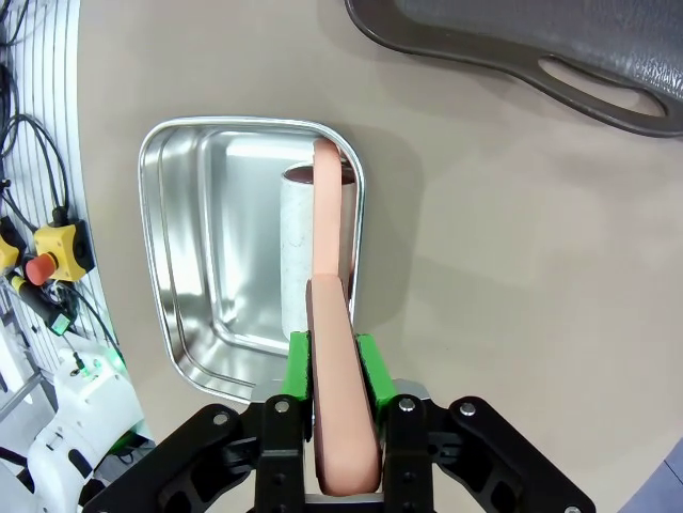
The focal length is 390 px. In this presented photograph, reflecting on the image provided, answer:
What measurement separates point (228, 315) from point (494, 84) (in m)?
0.244

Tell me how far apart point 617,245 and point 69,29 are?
64.5 centimetres

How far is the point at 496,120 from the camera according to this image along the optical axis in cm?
19.4

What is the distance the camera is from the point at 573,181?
196mm

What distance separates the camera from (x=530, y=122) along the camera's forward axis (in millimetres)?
189

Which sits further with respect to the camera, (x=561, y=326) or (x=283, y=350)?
(x=283, y=350)

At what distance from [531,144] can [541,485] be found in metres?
0.181

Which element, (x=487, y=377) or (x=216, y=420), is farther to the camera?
(x=487, y=377)

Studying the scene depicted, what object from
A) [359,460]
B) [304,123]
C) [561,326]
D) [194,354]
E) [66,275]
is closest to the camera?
[359,460]

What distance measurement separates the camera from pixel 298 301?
214 millimetres

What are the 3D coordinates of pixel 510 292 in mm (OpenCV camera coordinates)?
(109, 18, 234)

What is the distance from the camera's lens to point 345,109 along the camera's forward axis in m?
0.210

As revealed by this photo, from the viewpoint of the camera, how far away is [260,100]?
21.8cm

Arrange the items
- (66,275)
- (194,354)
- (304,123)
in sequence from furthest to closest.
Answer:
(66,275) → (194,354) → (304,123)

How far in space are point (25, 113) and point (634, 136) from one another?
72.9cm

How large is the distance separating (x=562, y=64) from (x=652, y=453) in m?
0.374

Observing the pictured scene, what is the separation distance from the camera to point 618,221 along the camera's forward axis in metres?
0.198

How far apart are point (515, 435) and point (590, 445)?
28.3 centimetres

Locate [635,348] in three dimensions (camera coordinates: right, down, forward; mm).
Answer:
(222, 65, 229)

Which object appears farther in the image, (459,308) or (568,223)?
(459,308)

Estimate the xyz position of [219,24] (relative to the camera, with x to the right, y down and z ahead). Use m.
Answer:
(-0.077, -0.150, 0.200)

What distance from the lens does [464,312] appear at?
0.247 metres

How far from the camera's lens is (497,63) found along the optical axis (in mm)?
158
